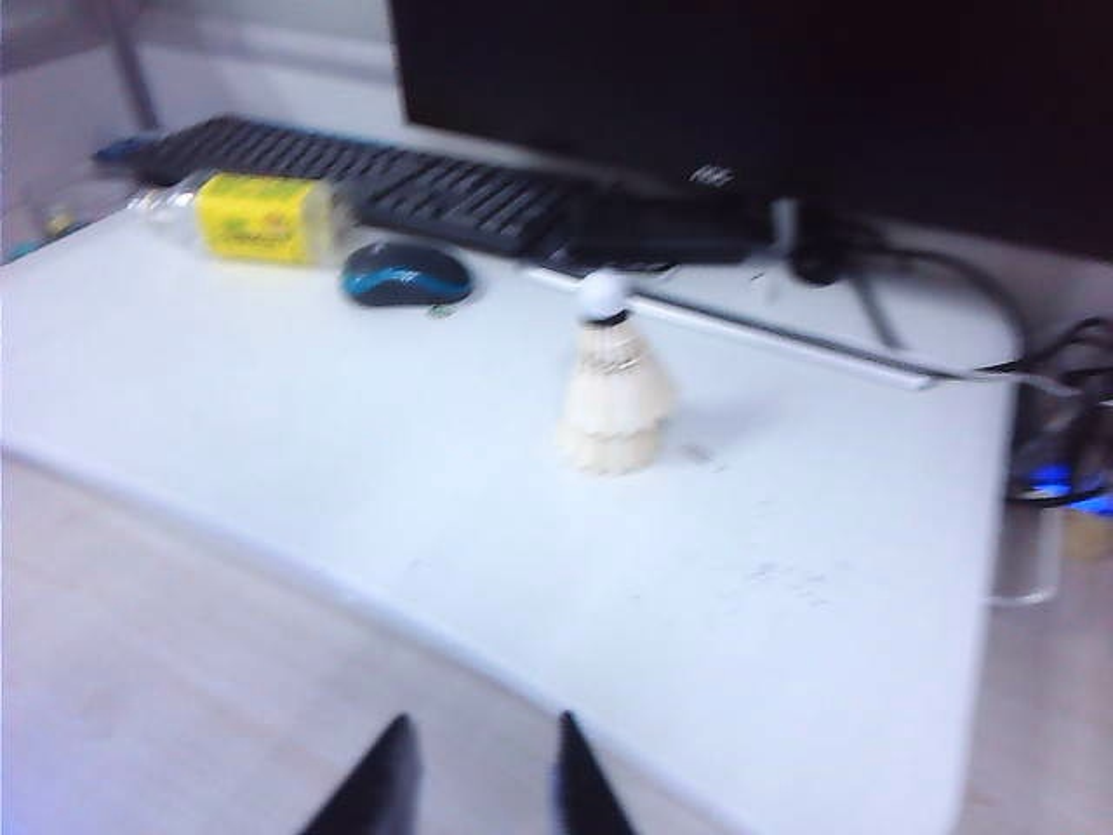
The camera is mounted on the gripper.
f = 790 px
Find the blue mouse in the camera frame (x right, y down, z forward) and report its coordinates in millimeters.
(-130, -101, 567)
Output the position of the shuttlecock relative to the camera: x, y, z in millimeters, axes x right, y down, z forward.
(28, -8, 418)
